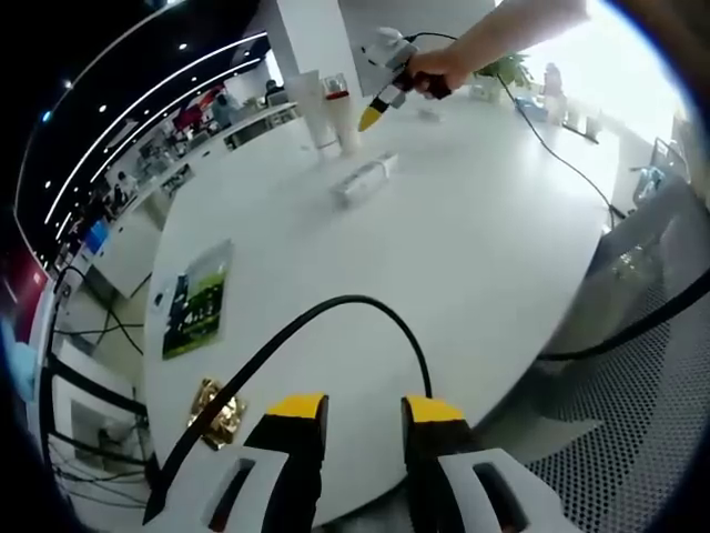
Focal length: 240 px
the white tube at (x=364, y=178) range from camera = 27.1 cm.
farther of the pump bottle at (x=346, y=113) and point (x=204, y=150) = Point (x=204, y=150).
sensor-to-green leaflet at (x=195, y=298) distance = 24.6 cm.
